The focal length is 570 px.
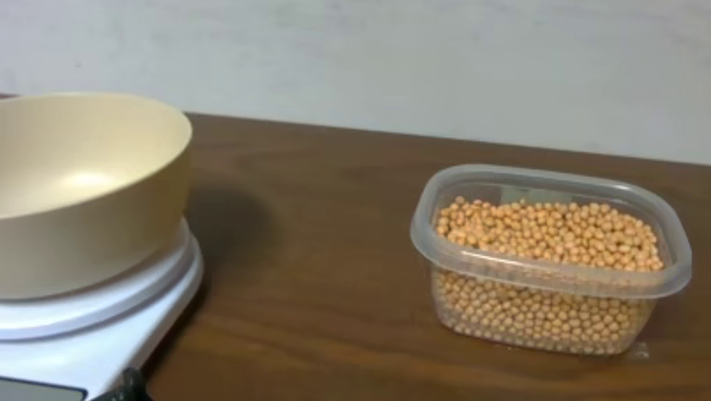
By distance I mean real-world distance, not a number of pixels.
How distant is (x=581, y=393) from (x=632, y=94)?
36.5cm

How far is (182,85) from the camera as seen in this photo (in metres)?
0.657

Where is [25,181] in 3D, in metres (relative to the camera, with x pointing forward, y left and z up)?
(0.414, 0.218, 0.012)

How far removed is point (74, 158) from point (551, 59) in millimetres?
423

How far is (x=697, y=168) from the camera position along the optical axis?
1.801 ft

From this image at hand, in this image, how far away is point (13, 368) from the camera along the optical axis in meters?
0.315

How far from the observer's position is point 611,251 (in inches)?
13.01

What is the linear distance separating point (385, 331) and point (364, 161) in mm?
244

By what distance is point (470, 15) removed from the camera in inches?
21.80

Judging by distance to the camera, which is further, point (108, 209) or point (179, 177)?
point (179, 177)

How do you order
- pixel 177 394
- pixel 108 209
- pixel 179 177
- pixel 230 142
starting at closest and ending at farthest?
pixel 108 209, pixel 177 394, pixel 179 177, pixel 230 142

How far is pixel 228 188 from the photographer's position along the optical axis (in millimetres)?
527

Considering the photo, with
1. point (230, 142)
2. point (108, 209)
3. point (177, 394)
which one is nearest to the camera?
point (108, 209)

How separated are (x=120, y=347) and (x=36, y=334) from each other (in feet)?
0.132

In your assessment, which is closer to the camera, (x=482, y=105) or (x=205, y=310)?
(x=205, y=310)

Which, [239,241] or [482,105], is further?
[482,105]

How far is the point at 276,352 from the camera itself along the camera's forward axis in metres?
0.345

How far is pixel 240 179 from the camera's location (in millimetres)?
544

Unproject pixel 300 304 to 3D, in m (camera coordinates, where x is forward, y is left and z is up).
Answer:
(0.382, 0.034, -0.069)

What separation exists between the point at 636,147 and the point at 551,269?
1.191 ft

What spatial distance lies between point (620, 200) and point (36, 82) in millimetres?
637

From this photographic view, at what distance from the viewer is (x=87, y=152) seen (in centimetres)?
42.1

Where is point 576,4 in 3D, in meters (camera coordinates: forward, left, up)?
(0.527, -0.209, 0.186)
